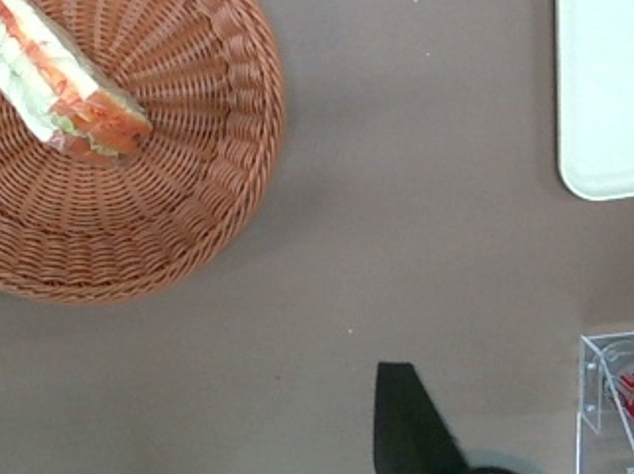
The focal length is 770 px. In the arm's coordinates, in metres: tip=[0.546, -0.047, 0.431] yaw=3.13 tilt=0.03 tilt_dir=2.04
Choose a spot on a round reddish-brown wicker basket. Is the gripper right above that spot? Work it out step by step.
Round reddish-brown wicker basket: at (191, 179)
Spot straight below the gripper: (185, 91)
Gap right in the picture: about 0.004 m
Gap up in the picture: about -0.068 m
Picture right, in the arm's axes = (cos(yaw), sin(yaw)) = (cos(3.13), sin(3.13)) = (-1.000, 0.012)
Picture up, in the arm's axes = (-sin(yaw), cos(yaw)) = (-0.012, -1.000)
Move = gap right * picture right + gap up * picture up = 0.004 * (-1.000, 0.012) + (-0.068) * (-0.012, -1.000) = (-0.003, 0.068) m
Target = tip + move = (0.546, -0.047) + (-0.003, 0.068) = (0.543, 0.021) m
Length of the move = sqrt((-0.003)^2 + 0.068^2) = 0.068 m
Lined up (within 0.02 m)? 0.068 >= 0.02, so no
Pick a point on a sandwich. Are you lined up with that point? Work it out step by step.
Sandwich: at (58, 77)
Spot straight below the gripper: (185, 91)
Gap right in the picture: about -0.075 m
Gap up in the picture: about 0.025 m
Picture right, in the arm's axes = (cos(yaw), sin(yaw)) = (cos(3.13), sin(3.13)) = (-1.000, 0.012)
Picture up, in the arm's axes = (-sin(yaw), cos(yaw)) = (-0.012, -1.000)
Move = gap right * picture right + gap up * picture up = -0.075 * (-1.000, 0.012) + 0.025 * (-0.012, -1.000) = (0.075, -0.026) m
Target = tip + move = (0.546, -0.047) + (0.075, -0.026) = (0.621, -0.073) m
Length of the move = sqrt(0.075^2 + (-0.026)^2) = 0.079 m
Lined up (within 0.02 m)? 0.079 >= 0.02, so no
